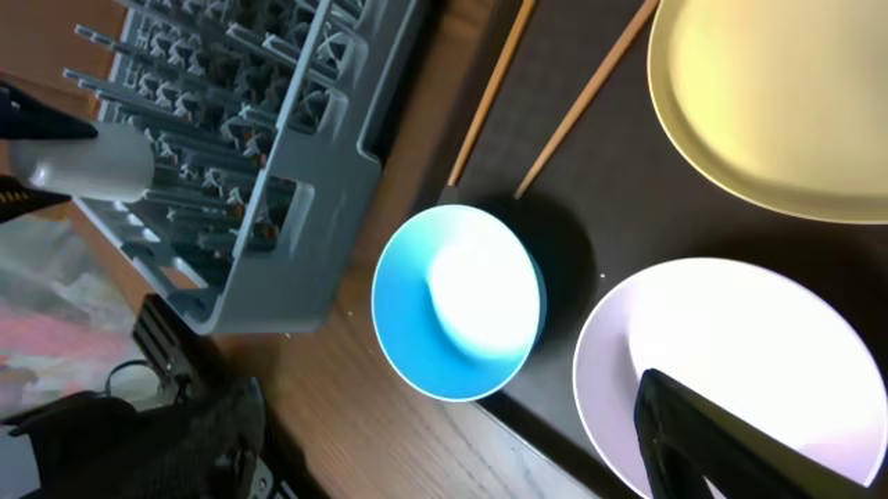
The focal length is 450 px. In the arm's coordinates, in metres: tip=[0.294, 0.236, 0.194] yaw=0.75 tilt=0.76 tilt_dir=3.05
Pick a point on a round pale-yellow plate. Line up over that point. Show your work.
Round pale-yellow plate: pixel (769, 67)
Where the gripper would land: (610, 346)
Error right in the picture ≈ 0.079 m
Error up in the picture ≈ 0.146 m
Picture right, in the arm's axes = (cos(yaw), sin(yaw)) = (cos(0.75), sin(0.75)) = (0.732, 0.682)
Picture up, in the arm's axes = (-sin(yaw), cos(yaw)) = (-0.682, 0.732)
Move = error right × picture right + error up × picture up = 0.079 × (0.732, 0.682) + 0.146 × (-0.682, 0.732) = (-0.042, 0.161) m
New position = tip + move = (0.294, 0.236) + (-0.042, 0.161) = (0.252, 0.397) m
Length of the move = √((-0.042)² + 0.161²) = 0.166 m
Lined up to begin with (within 0.02 m)? 0.166 ≥ 0.02, so no
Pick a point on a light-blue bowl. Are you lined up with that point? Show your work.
Light-blue bowl: pixel (458, 279)
Where the gripper would land: (610, 346)
Error right in the picture ≈ -0.108 m
Error up in the picture ≈ 0.038 m
Picture right, in the arm's axes = (cos(yaw), sin(yaw)) = (cos(0.75), sin(0.75)) = (0.732, 0.682)
Picture up, in the arm's axes = (-sin(yaw), cos(yaw)) = (-0.682, 0.732)
Move = error right × picture right + error up × picture up = -0.108 × (0.732, 0.682) + 0.038 × (-0.682, 0.732) = (-0.105, -0.046) m
New position = tip + move = (0.294, 0.236) + (-0.105, -0.046) = (0.189, 0.190) m
Length of the move = √((-0.105)² + (-0.046)²) = 0.115 m
Lined up (within 0.02 m)? 0.115 ≥ 0.02, so no
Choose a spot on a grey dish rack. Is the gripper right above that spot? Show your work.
Grey dish rack: pixel (251, 82)
Where the gripper would land: (610, 346)
Error right in the picture ≈ -0.337 m
Error up in the picture ≈ 0.238 m
Picture right, in the arm's axes = (cos(yaw), sin(yaw)) = (cos(0.75), sin(0.75)) = (0.732, 0.682)
Picture up, in the arm's axes = (-sin(yaw), cos(yaw)) = (-0.682, 0.732)
Move = error right × picture right + error up × picture up = -0.337 × (0.732, 0.682) + 0.238 × (-0.682, 0.732) = (-0.409, -0.056) m
New position = tip + move = (0.294, 0.236) + (-0.409, -0.056) = (-0.115, 0.180) m
Length of the move = √((-0.409)² + (-0.056)²) = 0.413 m
Lined up (within 0.02 m)? 0.413 ≥ 0.02, so no
